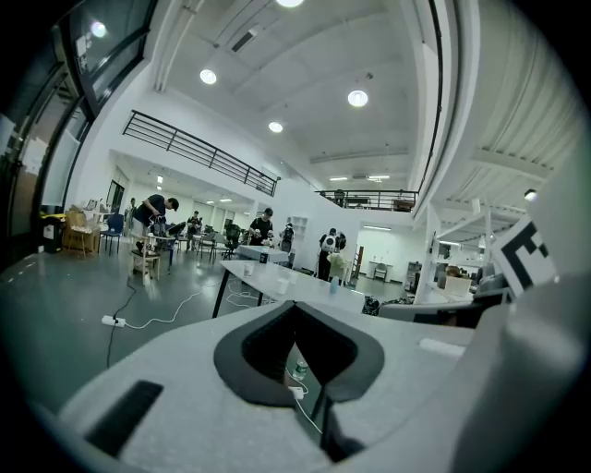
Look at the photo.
the distant table seen at [259, 274] / the spot at [298, 206] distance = 4.6 meters
depth of the spot at [246, 130] = 4.8 meters
